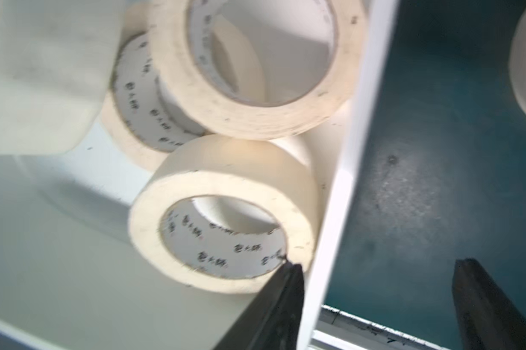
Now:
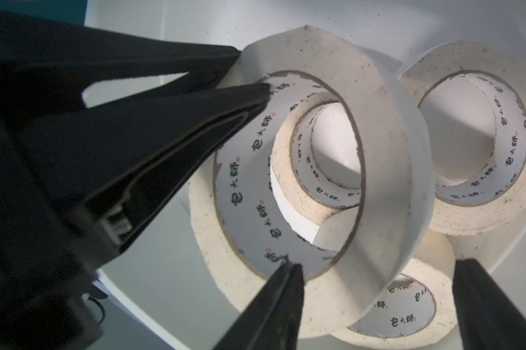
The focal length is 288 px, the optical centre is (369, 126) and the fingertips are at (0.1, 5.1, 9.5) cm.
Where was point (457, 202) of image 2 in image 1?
[263, 104]
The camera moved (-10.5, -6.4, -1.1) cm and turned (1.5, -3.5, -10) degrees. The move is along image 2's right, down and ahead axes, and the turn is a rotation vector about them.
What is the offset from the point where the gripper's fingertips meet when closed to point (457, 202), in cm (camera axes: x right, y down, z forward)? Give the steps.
In image 1: (263, 104)
Lens distortion: small
Without the rotation = (263, 104) rotated by (-1.5, 3.5, 10) degrees = (287, 96)
Shift in x = 287 - 457 = -170 px
Pixels from centre = 287 - 369 = -82 px
Depth = (focal length * move right - pixels from centre * move ahead) / shift = (288 * (-10.5) - (-82) * (-1.1)) / (-170) = (-3024 - 90.2) / (-170) = -3114.2 / (-170) = 18.3 cm
Right of the camera: about 5.6 cm
Down from the camera: about 4.6 cm
From the fingertips = (right, down, depth) - fingertips = (5.6, 4.6, 18.3) - (0.1, 5.1, 9.5) = (5.5, -0.5, 8.8) cm
Is that point where the fingertips would close? no
